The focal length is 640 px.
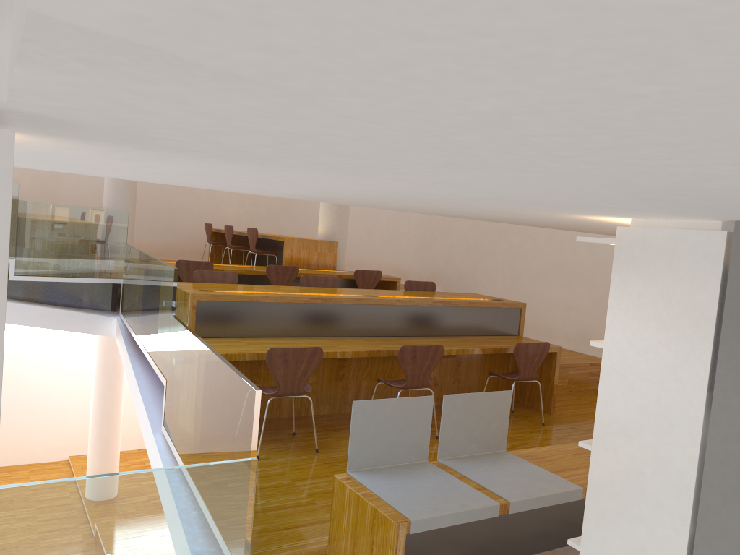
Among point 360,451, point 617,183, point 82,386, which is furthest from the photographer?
point 82,386

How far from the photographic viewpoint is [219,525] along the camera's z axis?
252cm

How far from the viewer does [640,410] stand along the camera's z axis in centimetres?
188

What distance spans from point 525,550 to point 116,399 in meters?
7.01

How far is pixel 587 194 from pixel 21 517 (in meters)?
2.07

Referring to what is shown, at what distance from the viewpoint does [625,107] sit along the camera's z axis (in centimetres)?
52

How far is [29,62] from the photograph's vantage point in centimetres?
55

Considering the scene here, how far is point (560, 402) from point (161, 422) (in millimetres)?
3627

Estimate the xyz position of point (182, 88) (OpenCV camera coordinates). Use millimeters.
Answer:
(-176, -178, 603)

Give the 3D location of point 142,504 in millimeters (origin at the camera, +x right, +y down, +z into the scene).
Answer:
(-839, 836, 2358)

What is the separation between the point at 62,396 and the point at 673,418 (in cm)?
1048

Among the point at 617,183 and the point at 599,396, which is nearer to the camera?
the point at 617,183

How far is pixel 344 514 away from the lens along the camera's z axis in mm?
2802

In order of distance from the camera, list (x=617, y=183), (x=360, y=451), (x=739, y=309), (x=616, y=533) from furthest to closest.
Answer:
1. (x=360, y=451)
2. (x=616, y=533)
3. (x=739, y=309)
4. (x=617, y=183)

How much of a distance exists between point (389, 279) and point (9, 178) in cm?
729

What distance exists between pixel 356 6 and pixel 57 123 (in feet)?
2.48

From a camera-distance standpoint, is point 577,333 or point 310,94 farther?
point 577,333

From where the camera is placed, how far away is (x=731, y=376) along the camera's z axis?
1660 millimetres

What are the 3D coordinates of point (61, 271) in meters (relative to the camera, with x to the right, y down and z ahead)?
(-3.27, -0.07, 6.80)

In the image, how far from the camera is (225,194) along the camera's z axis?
11407 millimetres

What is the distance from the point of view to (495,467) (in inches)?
124

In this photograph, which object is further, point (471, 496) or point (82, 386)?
point (82, 386)

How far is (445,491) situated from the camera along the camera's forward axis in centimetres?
281
